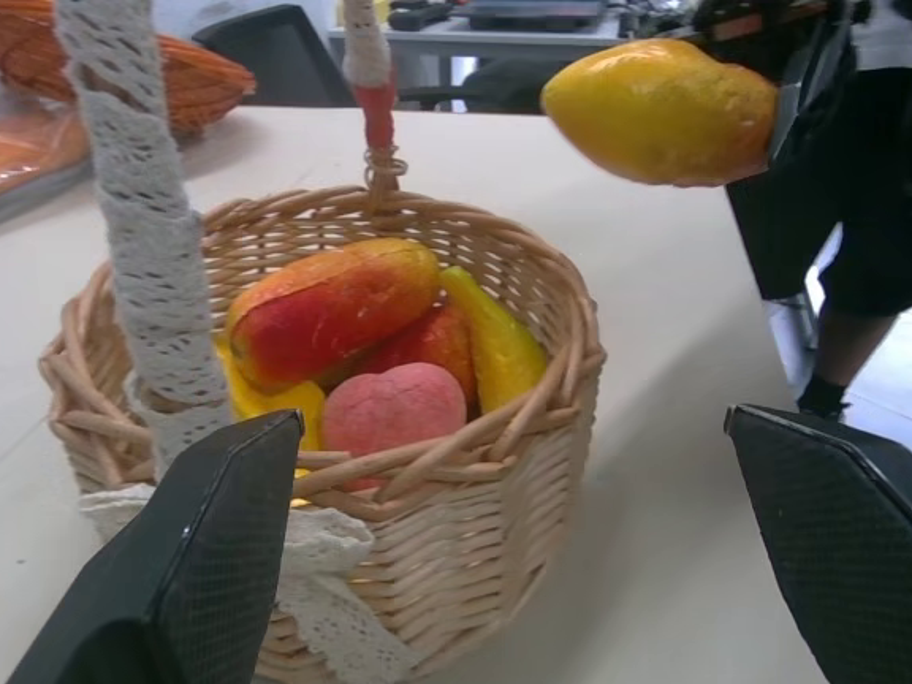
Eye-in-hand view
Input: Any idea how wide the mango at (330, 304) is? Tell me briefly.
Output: I'd estimate 4.3 centimetres.
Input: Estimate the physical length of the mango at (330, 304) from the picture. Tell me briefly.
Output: Around 9.7 centimetres, longest side.
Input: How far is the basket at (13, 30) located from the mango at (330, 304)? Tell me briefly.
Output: Looks like 49.8 centimetres.
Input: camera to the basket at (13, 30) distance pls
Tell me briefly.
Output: About 51.9 centimetres.
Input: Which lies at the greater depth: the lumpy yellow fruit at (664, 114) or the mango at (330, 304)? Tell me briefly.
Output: The mango is more distant.
